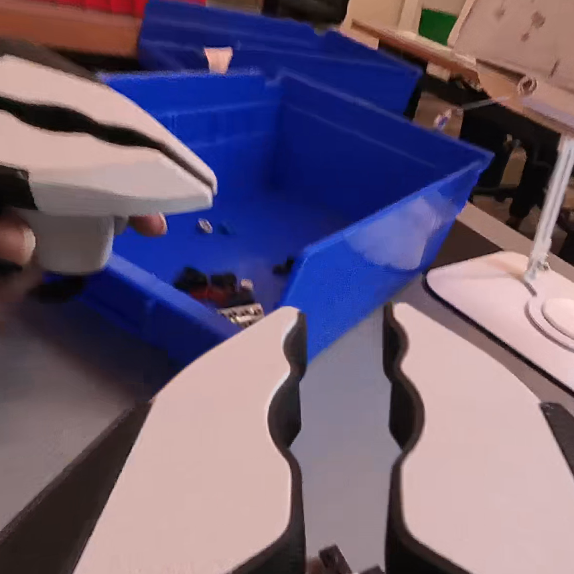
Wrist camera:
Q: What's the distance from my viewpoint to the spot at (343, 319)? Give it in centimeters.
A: 32.7 cm
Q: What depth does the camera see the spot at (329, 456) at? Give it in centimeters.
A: 26.3 cm
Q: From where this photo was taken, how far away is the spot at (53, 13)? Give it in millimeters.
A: 692 mm
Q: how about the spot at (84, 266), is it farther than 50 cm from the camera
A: no
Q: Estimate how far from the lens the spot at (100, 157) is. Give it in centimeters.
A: 18.9 cm
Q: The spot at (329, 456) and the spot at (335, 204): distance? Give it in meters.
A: 0.308 m
